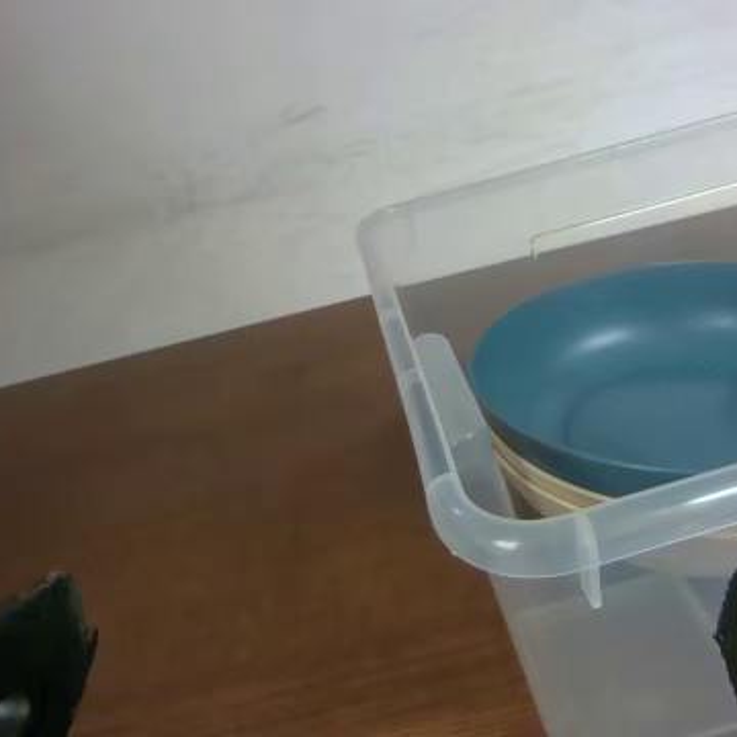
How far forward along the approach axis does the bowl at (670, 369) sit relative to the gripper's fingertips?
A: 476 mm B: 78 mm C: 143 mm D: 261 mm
D: 261 mm
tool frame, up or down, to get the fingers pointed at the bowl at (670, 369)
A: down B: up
A: down
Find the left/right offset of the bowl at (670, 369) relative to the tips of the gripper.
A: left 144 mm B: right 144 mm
B: right 144 mm
